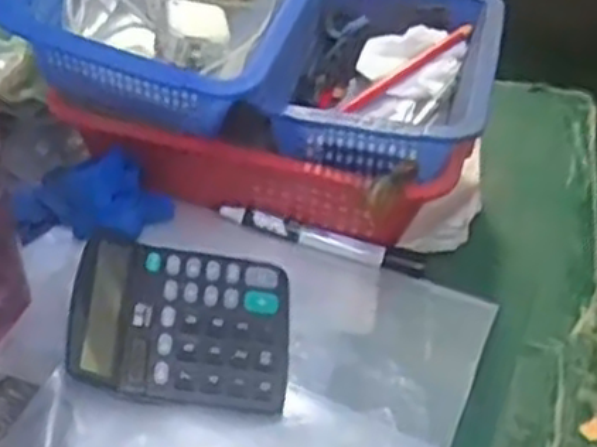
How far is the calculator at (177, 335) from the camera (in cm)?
65.0
